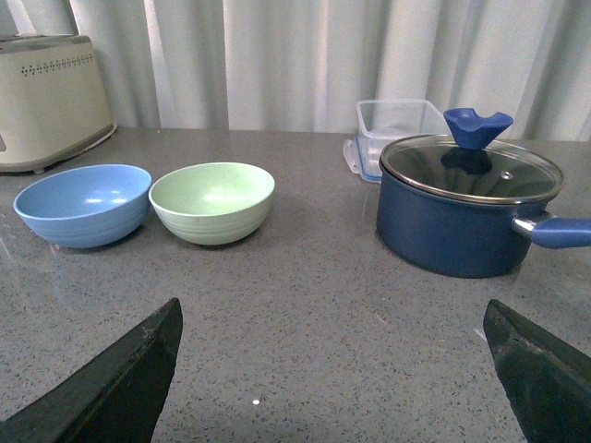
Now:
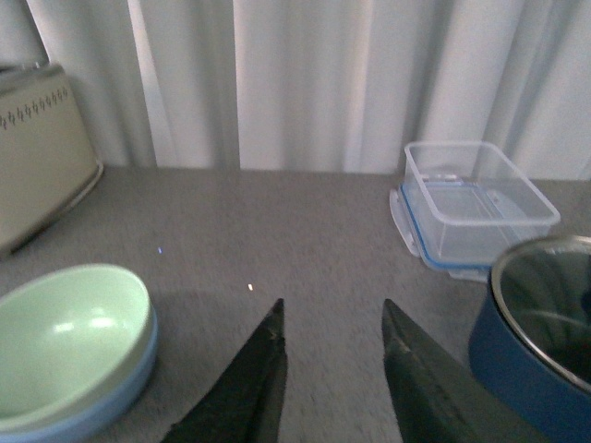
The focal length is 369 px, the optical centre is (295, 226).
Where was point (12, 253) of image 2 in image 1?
[45, 170]
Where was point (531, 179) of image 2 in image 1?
hidden
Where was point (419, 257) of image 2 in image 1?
[358, 173]
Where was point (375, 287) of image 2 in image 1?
[319, 190]
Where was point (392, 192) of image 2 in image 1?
[348, 140]
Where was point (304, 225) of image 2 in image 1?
[273, 160]
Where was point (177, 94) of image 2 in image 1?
[178, 64]
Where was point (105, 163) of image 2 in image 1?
[119, 124]
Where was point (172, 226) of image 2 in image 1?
[169, 159]
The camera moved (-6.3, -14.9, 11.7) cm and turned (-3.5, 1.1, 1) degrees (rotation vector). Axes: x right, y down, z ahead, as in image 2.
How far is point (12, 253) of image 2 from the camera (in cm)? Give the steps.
In image 1: (45, 170)
Lens distortion: small
With the camera's turn undone = (45, 170) rotated by (3.5, -1.1, -1) degrees = (31, 150)
Parallax in y = 150 − 253 = -103 px
Pixels from centre = 150 − 226 = -76 px
Depth = (focal length × move down − pixels from centre × move ahead) ÷ parallax = (369 × (-14.9) − (-76) × 11.7) ÷ (-103) = (-5498.1 − (-889.2)) ÷ (-103) = -4608.9 ÷ (-103) = 44.7 cm
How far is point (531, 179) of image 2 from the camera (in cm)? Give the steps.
In image 1: hidden, so can't triangulate
Depth by eye ≈ 61.3 cm
